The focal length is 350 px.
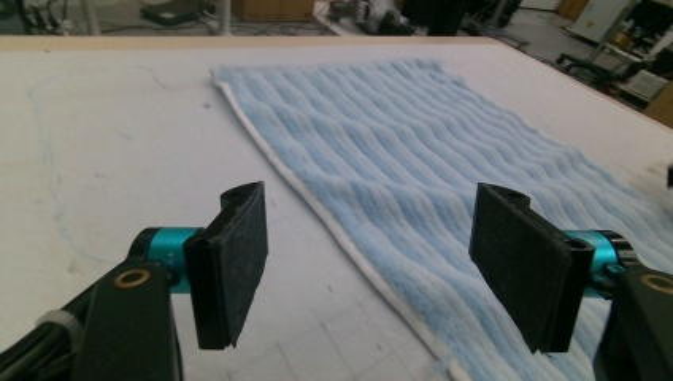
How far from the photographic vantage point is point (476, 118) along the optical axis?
330 millimetres

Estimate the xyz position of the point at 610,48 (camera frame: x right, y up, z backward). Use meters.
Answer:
(2.530, 1.316, -3.161)

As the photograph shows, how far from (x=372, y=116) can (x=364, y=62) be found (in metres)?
0.11

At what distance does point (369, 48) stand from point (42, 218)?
356mm

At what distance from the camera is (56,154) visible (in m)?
0.18

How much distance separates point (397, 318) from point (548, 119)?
0.33 meters

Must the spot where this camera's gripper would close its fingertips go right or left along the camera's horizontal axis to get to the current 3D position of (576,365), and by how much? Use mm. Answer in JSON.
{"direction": "right", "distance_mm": 99}

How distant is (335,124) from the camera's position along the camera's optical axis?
0.26 meters

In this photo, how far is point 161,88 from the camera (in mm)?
243

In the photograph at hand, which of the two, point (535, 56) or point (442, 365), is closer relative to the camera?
point (442, 365)

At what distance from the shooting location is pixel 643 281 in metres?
0.06

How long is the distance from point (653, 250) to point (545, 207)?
0.248 feet

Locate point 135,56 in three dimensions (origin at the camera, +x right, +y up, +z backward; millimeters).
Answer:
(-158, 106, -269)

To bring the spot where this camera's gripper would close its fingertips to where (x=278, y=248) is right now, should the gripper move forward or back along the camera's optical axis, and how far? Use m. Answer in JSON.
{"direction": "forward", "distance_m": 0.051}

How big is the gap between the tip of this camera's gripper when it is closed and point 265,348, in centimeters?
6.5

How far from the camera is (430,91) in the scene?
0.35 m

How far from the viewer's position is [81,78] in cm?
23.0

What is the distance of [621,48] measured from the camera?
10.210ft

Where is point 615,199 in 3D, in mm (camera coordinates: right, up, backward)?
(224, -7, -275)

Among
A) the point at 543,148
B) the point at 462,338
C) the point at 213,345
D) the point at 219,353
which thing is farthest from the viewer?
the point at 543,148

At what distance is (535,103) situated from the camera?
0.40 metres

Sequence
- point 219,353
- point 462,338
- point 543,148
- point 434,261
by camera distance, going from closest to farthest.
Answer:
point 219,353, point 462,338, point 434,261, point 543,148

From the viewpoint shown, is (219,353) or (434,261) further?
(434,261)

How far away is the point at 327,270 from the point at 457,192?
0.12 metres

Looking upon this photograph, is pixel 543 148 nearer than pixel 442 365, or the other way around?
pixel 442 365

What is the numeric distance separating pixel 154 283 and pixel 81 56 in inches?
10.67

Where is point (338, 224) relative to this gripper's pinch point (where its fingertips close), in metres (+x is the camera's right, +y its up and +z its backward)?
(-0.008, -0.011, -0.071)
